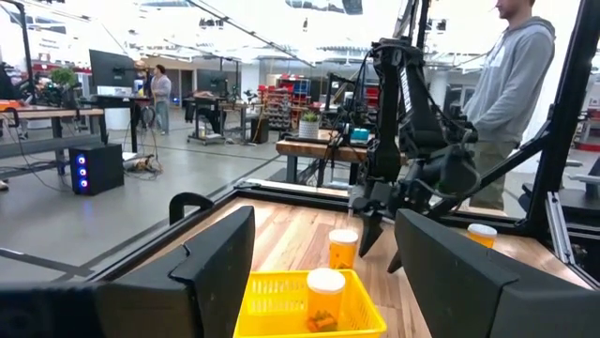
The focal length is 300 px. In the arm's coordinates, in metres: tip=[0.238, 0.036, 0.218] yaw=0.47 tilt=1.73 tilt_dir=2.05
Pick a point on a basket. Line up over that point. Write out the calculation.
Basket: at (280, 300)
Going straight down, the gripper lands: below the picture
Offset right in the picture ≈ -0.027 m
Offset up in the picture ≈ 0.255 m
Picture right, in the arm's axes = (cos(yaw), sin(yaw)) = (cos(0.47), sin(0.47)) = (0.892, 0.453)
Picture up, in the arm's axes = (-sin(yaw), cos(yaw)) = (-0.453, 0.892)
Move = offset right × picture right + offset up × picture up = -0.027 × (0.892, 0.453) + 0.255 × (-0.453, 0.892) = (-0.140, 0.215) m
New position = tip + move = (0.238, 0.036) + (-0.140, 0.215) = (0.098, 0.251) m
Distance to move = √((-0.140)² + 0.215²) = 0.257 m
Already lined up (within 0.02 m)? 0.257 ≥ 0.02, so no
